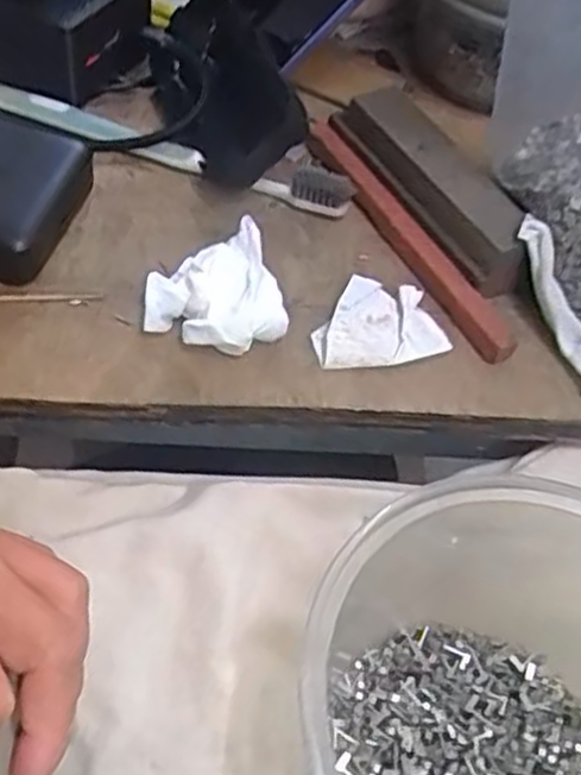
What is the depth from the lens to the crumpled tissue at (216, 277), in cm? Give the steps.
Edges: (141, 328), (272, 274)
True span parallel to the image plane ≈ 5.6 cm
Span in pixels = √((272 - 141)² + (328 - 274)²) = 142 px
Focal length ≈ 820 px
Depth = focal length × true span / span in pixels = 820 × 5.6 / 142 = 32.3 cm
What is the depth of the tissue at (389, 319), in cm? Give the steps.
Edges: (312, 345), (447, 336)
True span parallel to the image plane ≈ 5.6 cm
Span in pixels = √((447 - 312)² + (345 - 336)²) = 135 px
Depth = focal length × true span / span in pixels = 820 × 5.6 / 135 = 34.0 cm
